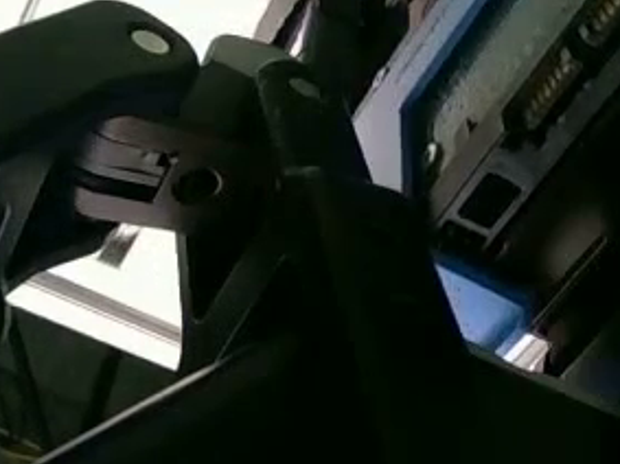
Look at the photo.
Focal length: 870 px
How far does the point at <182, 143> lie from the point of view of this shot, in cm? 10.6 cm
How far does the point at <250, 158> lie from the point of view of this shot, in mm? 109 mm
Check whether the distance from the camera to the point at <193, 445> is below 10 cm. Yep
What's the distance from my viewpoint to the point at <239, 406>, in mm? 75 mm
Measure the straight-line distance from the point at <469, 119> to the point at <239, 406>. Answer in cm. 6.1 cm
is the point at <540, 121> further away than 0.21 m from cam Nope
